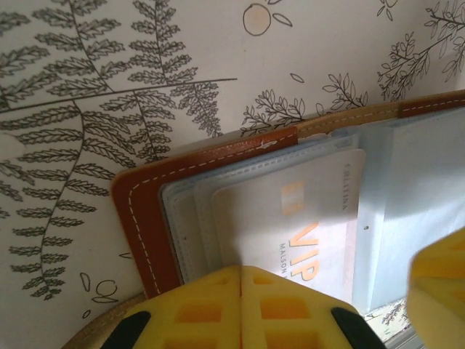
[INFO] fingertips to the card holder at 142,218: 2.7 centimeters left, 2.7 centimeters up, 0.5 centimeters back
